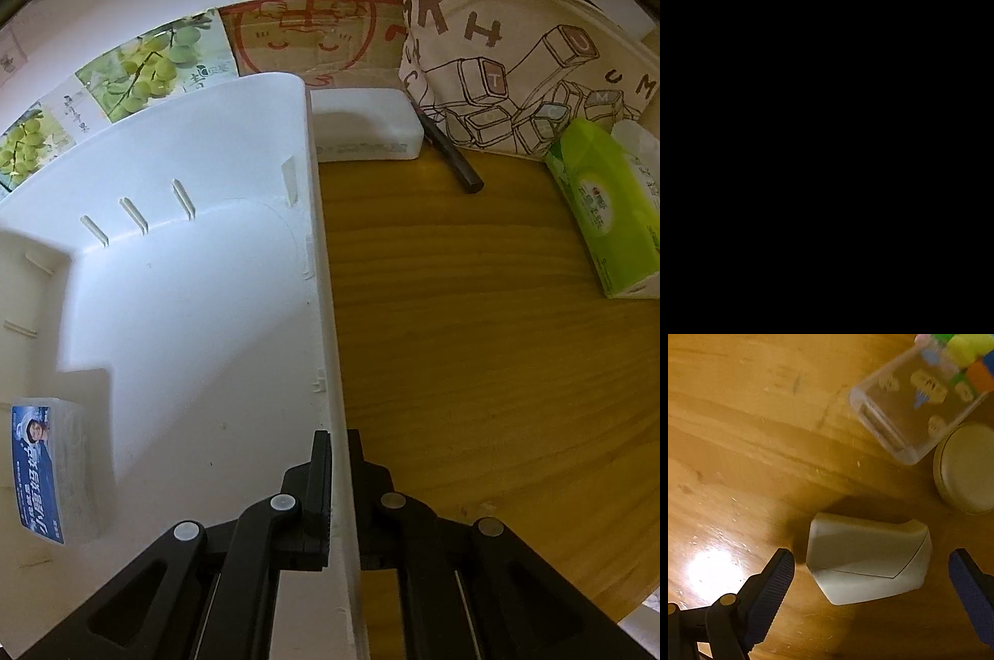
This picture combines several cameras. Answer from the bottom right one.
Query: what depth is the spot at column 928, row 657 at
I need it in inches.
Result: 5.3 inches
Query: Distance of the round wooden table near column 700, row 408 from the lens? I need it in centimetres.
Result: 12.3 centimetres
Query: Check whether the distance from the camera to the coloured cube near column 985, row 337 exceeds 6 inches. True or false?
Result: False
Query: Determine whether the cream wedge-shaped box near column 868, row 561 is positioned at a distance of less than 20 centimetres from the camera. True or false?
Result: True
